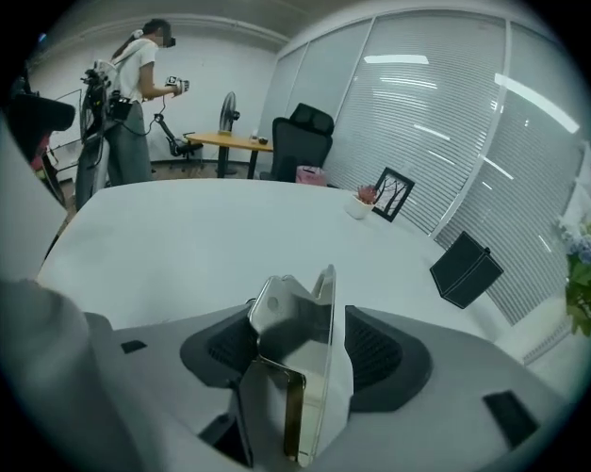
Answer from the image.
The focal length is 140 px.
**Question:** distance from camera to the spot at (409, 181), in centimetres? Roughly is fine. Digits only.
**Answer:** 37

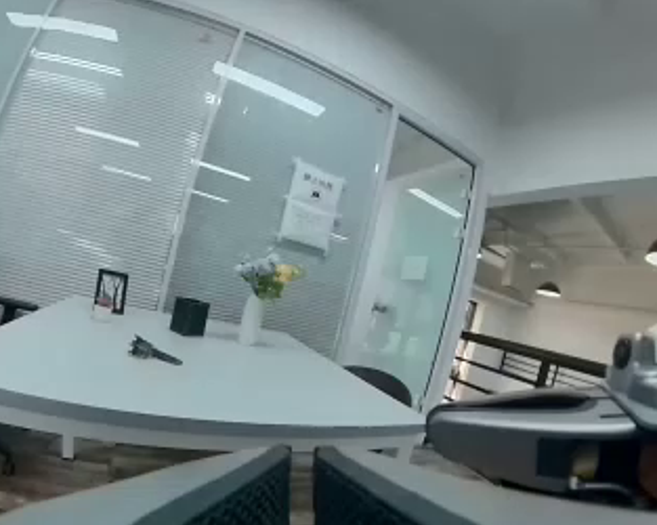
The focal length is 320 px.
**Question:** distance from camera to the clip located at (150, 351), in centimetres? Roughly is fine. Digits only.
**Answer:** 65

